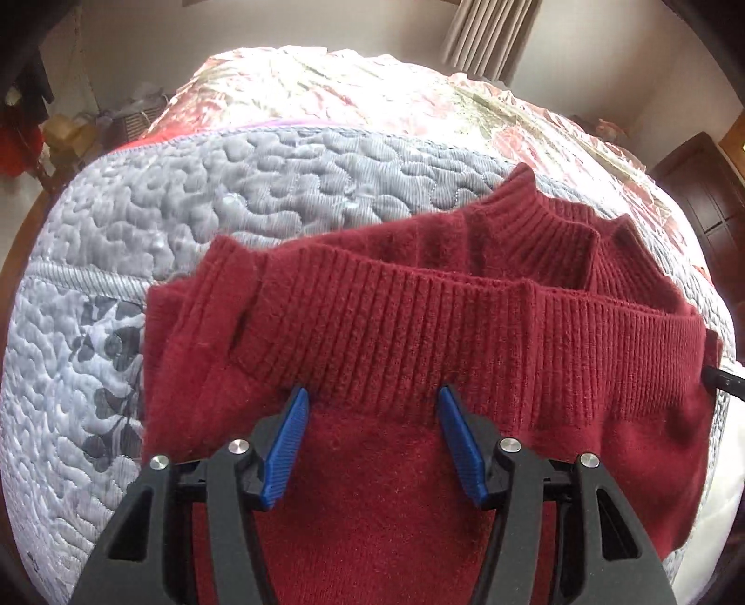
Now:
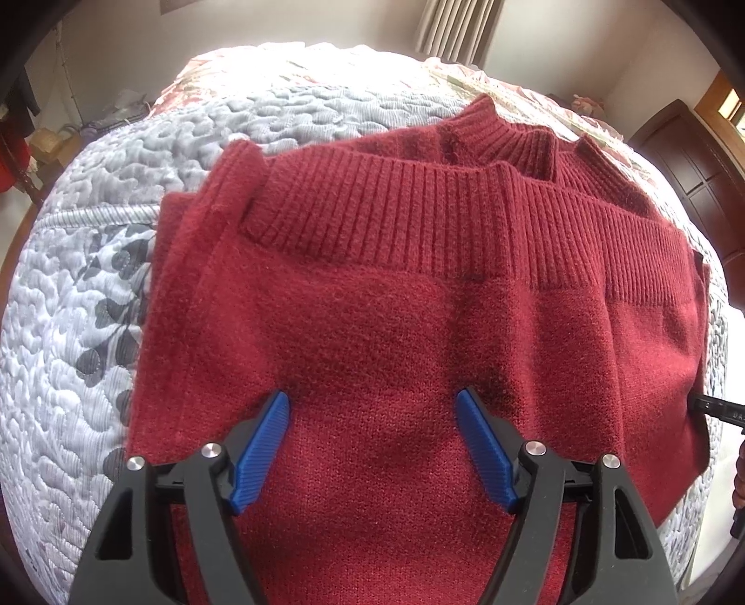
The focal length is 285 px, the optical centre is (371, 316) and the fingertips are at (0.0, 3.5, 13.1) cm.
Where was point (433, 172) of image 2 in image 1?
[452, 291]
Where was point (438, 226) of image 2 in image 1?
[447, 369]
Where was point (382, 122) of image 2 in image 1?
[403, 196]
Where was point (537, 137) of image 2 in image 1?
[578, 232]
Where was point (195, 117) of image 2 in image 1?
[188, 165]
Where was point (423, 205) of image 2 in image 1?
[434, 342]
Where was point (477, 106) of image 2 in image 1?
[516, 183]
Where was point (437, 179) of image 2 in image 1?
[455, 303]
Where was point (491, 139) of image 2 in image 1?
[527, 230]
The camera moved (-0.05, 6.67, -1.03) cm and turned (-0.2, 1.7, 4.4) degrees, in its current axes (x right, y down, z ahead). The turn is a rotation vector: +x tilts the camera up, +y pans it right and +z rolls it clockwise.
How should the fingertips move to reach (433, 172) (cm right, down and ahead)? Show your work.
Match in image 1: (452, 291)
Lens distortion: too large to triangulate
Estimated depth ≈ 14.2 cm
Right of the camera ≈ 3.5 cm
Down from the camera ≈ -8.1 cm
From the fingertips = (right, down, depth) − fingertips = (3.5, -8.1, 14.2) − (0.0, 3.5, 13.1) = (3.5, -11.6, 1.1) cm
Between the fingers? no
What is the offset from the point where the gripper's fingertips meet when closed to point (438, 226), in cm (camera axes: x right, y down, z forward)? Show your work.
Match in image 1: (447, 369)
Lens distortion: small
Corrected for the turn = (447, 369) rotated by (0.2, -1.7, -4.4) degrees = (442, 362)
Parallax in y = 362 − 226 = 136 px
Pixels from centre = 362 − 316 = 46 px
Depth = (focal length × move down − pixels from centre × move ahead) ÷ parallax = (285 × 6.67 − 46 × (-1.03)) ÷ 136 = (1900.95 − (-47.38)) ÷ 136 = 1948.33 ÷ 136 = 14.3 cm
Right of the camera ≈ 3.6 cm
Down from the camera ≈ -4.8 cm
From the fingertips = (right, down, depth) − fingertips = (3.6, -4.8, 14.3) − (0.0, 3.5, 13.1) = (3.6, -8.3, 1.2) cm
Between the fingers? no
